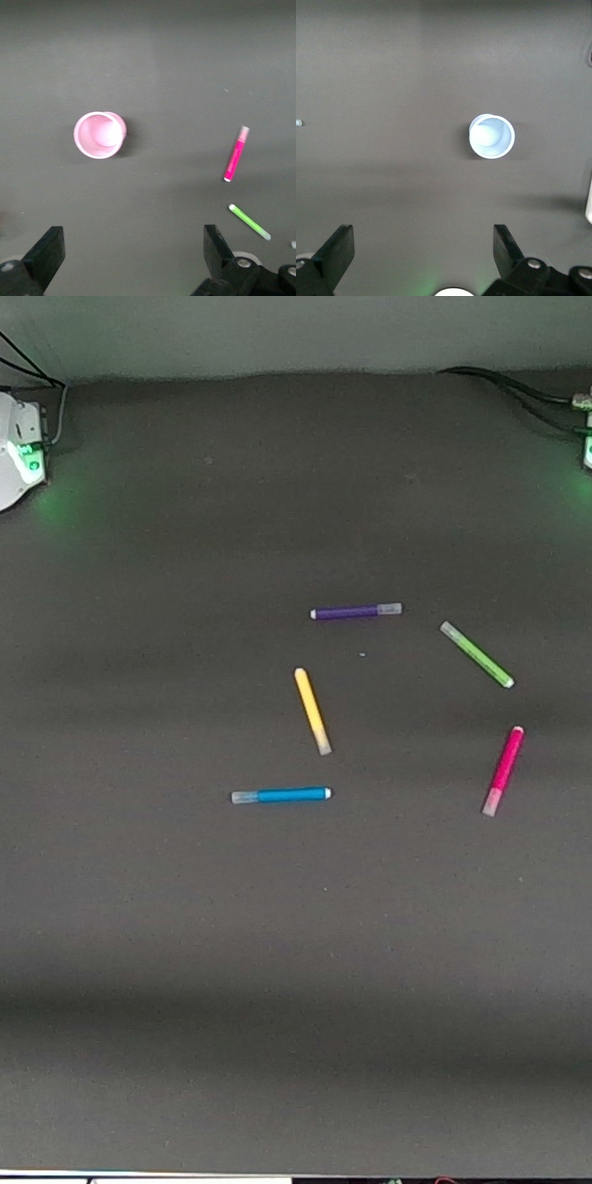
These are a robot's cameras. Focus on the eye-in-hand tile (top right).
range to the blue cup seen at column 491, row 136 (mm) = 569
range to the point at column 498, row 265 (mm) = 137
range to the point at column 483, row 10 (mm) = 532
range to the point at column 401, row 42 (mm) = 554
range to the point at column 514, row 272 (mm) = 101
range to the point at column 588, row 260 (mm) = 643
distance between the blue cup seen at column 491, row 136 and the point at column 498, row 265 (mm) = 449
